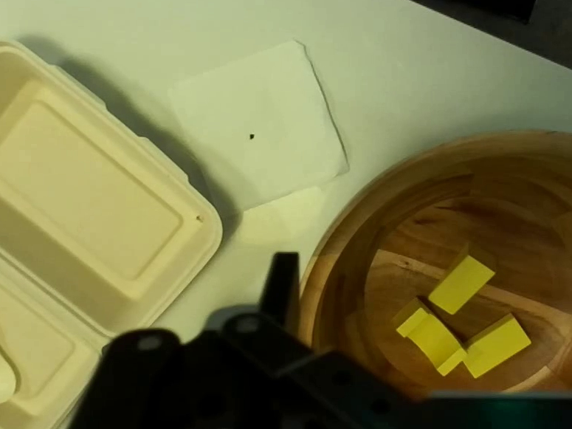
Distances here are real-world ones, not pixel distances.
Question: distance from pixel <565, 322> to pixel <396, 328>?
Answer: approx 150 millimetres

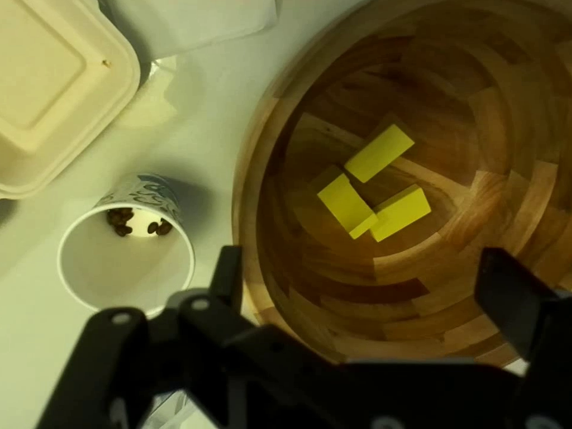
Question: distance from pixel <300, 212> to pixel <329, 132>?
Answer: approx 76 millimetres

